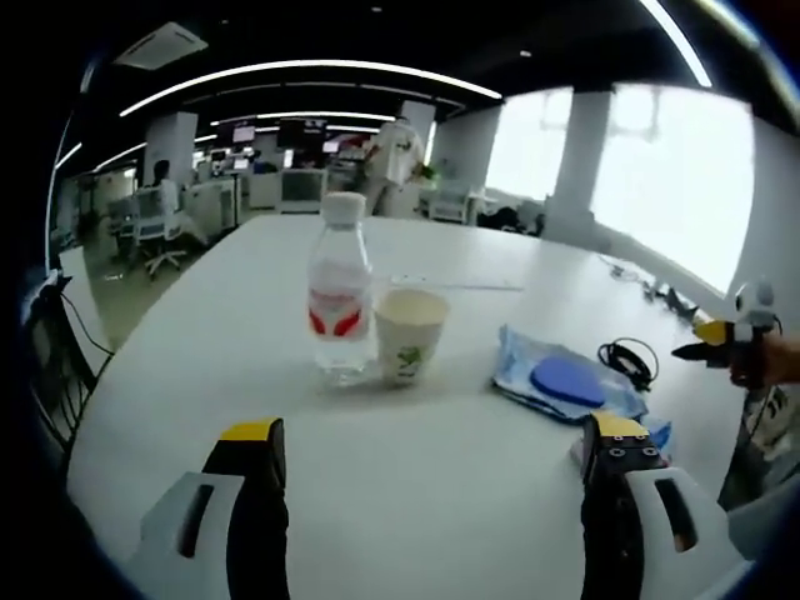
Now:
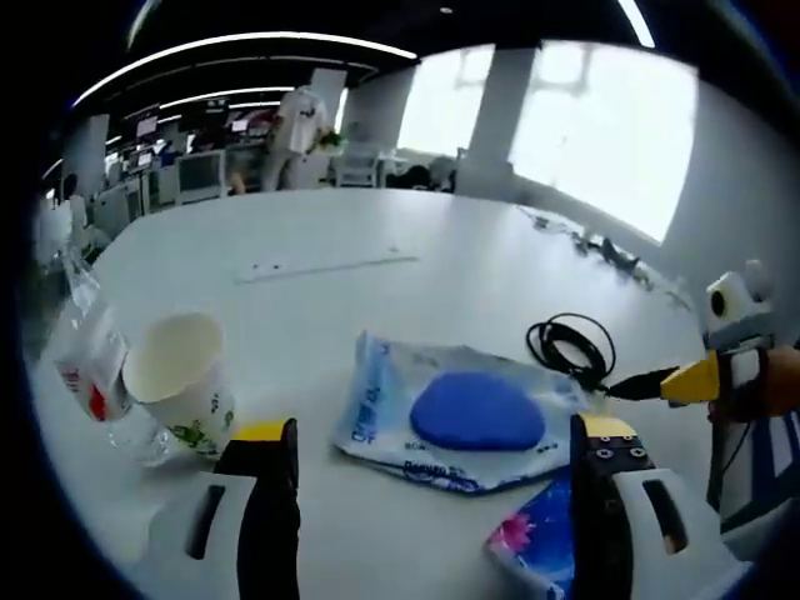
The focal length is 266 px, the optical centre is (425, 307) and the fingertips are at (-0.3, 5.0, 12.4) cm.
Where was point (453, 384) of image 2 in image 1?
[554, 363]
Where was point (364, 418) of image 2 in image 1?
[507, 370]
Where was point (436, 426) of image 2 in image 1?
[545, 382]
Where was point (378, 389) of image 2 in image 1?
[513, 357]
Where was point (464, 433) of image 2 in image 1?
[560, 389]
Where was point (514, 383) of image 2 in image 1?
[590, 371]
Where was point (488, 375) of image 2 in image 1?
[575, 363]
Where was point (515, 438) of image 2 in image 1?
[589, 399]
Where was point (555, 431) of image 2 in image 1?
[613, 402]
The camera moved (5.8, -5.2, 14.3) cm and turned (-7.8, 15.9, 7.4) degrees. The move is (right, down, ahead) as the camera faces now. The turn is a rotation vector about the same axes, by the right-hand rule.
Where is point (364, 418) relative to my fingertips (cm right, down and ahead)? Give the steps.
In image 1: (507, 370)
Lens distortion: small
Corrected for the turn = (507, 370) rotated by (7.8, -15.9, -7.4) degrees = (435, 325)
Parallax in y = 325 − 418 = -93 px
Pixels from centre = 325 − 307 = 18 px
Depth = (focal length × move down − pixels from centre × move ahead) / parallax = (266 × (-5.2) − 18 × 14.3) / (-93) = (-1383.2 − 257.4) / (-93) = -1640.6 / (-93) = 17.6 cm
Right of the camera ≈ -4.4 cm
Down from the camera ≈ 8.0 cm
From the fingertips = (right, down, depth) − fingertips = (-4.4, 8.0, 17.6) − (-0.3, 5.0, 12.4) = (-4.1, 3.0, 5.2) cm
Between the fingers? no
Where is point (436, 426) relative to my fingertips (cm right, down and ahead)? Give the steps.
In image 1: (545, 382)
Lens distortion: small
Corrected for the turn = (545, 382) rotated by (7.8, -15.9, -7.4) degrees = (468, 330)
Parallax in y = 330 − 426 = -96 px
Pixels from centre = 330 − 307 = 23 px
Depth = (focal length × move down − pixels from centre × move ahead) / parallax = (266 × (-5.2) − 23 × 14.3) / (-96) = (-1383.2 − 328.9) / (-96) = -1712.1 / (-96) = 17.8 cm
Right of the camera ≈ 0.8 cm
Down from the camera ≈ 8.6 cm
From the fingertips = (right, down, depth) − fingertips = (0.8, 8.6, 17.8) − (-0.3, 5.0, 12.4) = (1.1, 3.6, 5.4) cm
Between the fingers? no
